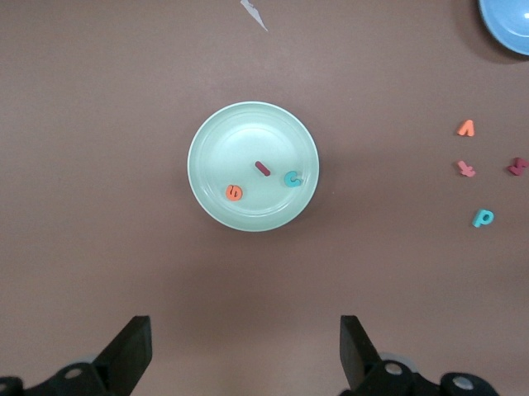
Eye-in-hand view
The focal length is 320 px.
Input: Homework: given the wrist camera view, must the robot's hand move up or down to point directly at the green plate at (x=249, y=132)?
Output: up
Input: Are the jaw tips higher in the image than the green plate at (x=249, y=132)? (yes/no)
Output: no
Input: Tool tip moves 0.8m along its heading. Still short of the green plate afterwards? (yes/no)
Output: no
